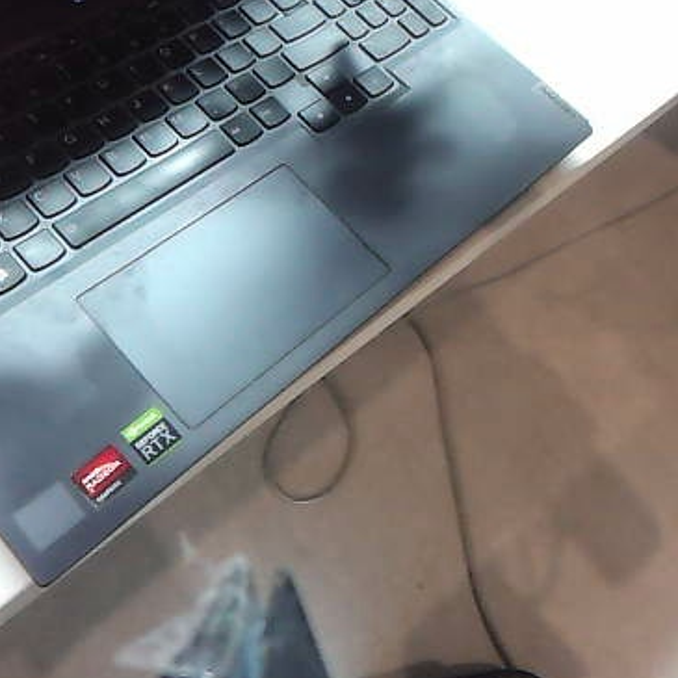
Input: whats the distance gripper tips -> the touchpad
(Unit: centimeters) Write numbers in words.
Output: Twenty-seven centimetres
